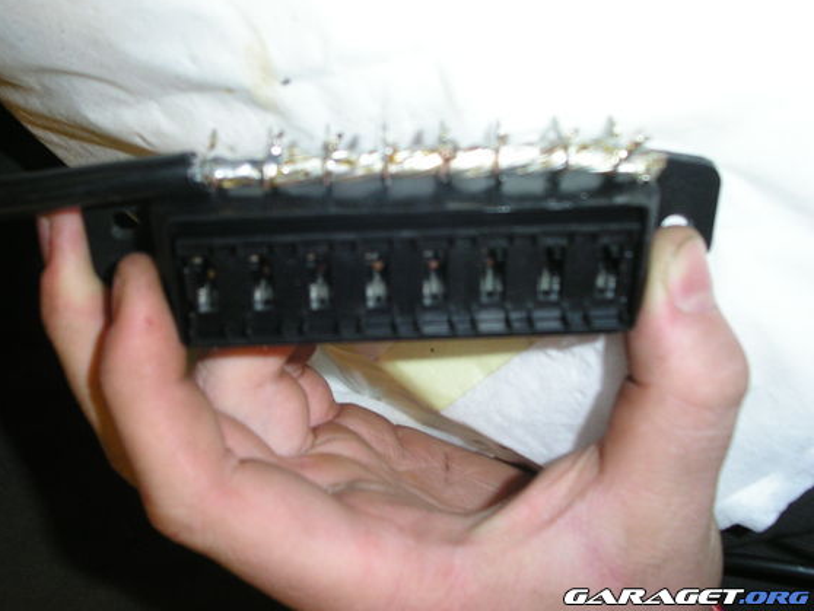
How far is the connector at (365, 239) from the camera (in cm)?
22.8
